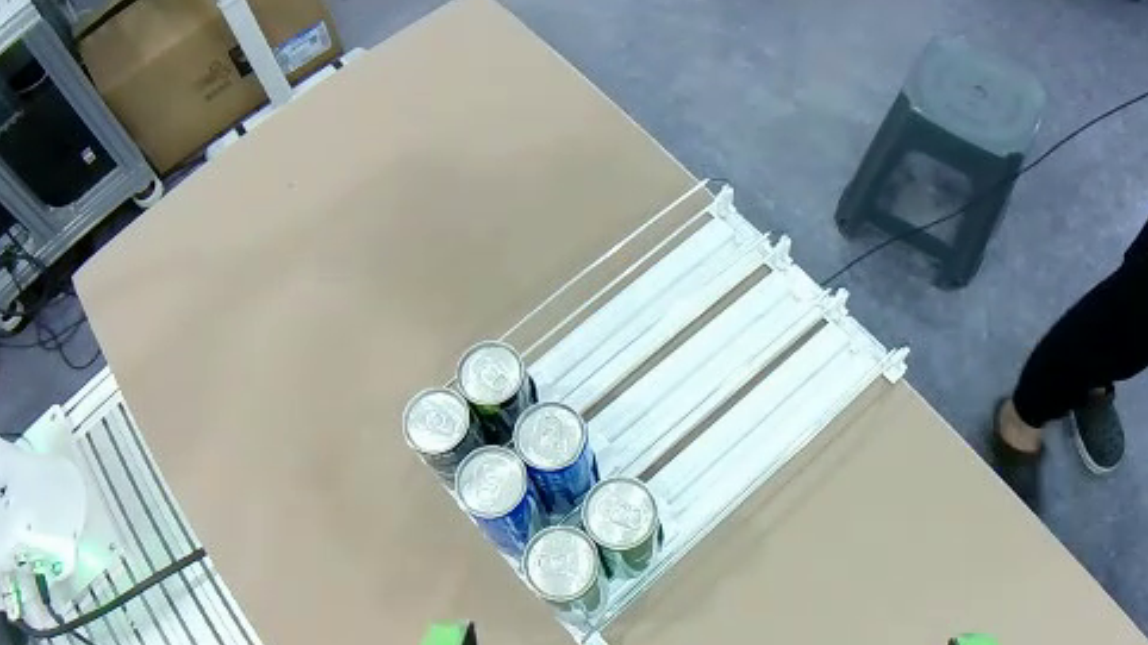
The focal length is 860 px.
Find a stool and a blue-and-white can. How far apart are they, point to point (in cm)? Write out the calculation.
Stool: pixel (965, 110), depth ≈ 147.8 cm
Blue-and-white can: pixel (551, 443), depth ≈ 59.3 cm
Gap in the image plane ≈ 84.1 cm
Depth gap = 147.8 - 59.3 = 88.5 cm
Total distance = sqrt(gap in the image plane^2 + depth gap^2) = sqrt(84.1^2 + 88.5^2) = 122.1 cm
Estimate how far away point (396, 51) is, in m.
0.89
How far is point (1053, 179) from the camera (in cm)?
195.0
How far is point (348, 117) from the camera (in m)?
0.86
